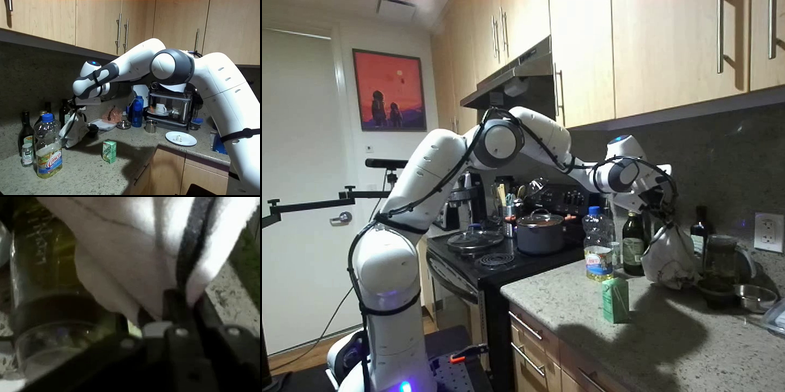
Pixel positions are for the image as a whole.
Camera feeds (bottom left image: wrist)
Q: Check which of the spot at pixel 133,208 and the spot at pixel 194,338 is farther from the camera. Tell me briefly.
A: The spot at pixel 133,208.
Q: what is distance of the spot at pixel 23,269 to the camera
Tell me briefly.
A: Its depth is about 12 inches.
Q: How far does the spot at pixel 65,305 lie from the point of view of this shot? Tell me briefly.
A: That's 11 inches.
Q: Along the viewing direction, how far away is the spot at pixel 175,339? Tell me briefly.
A: That's 5 inches.
Q: Tell me if the spot at pixel 53,318 is farther away than the spot at pixel 175,316. Answer yes or no.
A: Yes.
